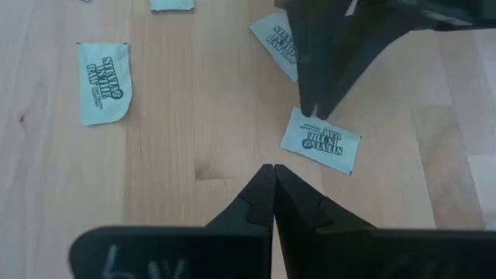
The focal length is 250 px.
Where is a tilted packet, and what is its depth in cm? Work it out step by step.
Pixel: (321, 139)
Edges: (287, 126), (356, 154)
Span in the image = √((356 - 287)² + (154 - 126)²) = 74 px
Real span ≈ 6.1 cm
Distance from the camera = focal length × real span / span in the image = 250 × 6.1 / 74 = 20.6 cm
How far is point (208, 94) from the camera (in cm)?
18.9
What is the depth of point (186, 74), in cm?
18.9
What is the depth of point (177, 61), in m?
0.19
